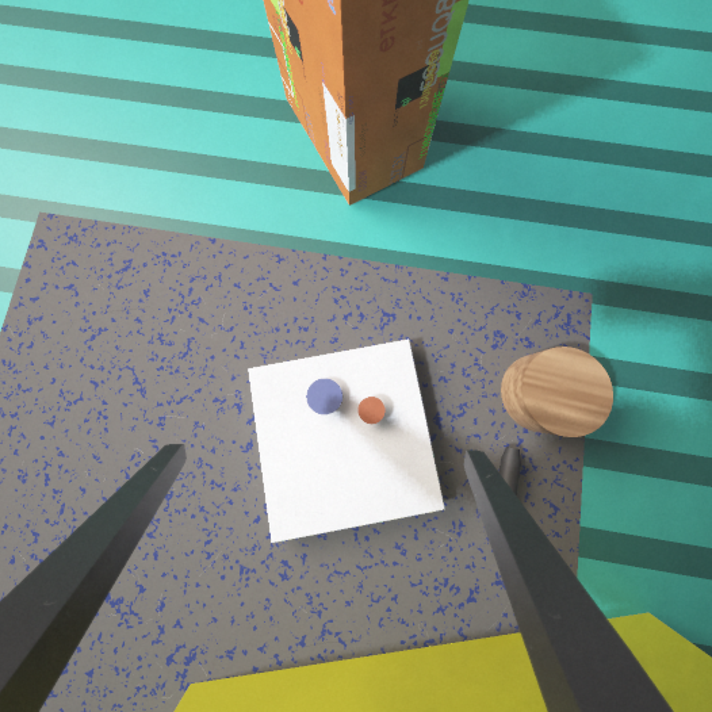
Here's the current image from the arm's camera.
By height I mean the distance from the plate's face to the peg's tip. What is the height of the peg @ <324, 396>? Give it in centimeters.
0.7

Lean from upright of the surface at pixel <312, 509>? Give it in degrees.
90

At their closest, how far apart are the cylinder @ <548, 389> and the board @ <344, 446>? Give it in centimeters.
4.7

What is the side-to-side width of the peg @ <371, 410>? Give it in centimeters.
1.4

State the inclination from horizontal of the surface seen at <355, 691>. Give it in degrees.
90

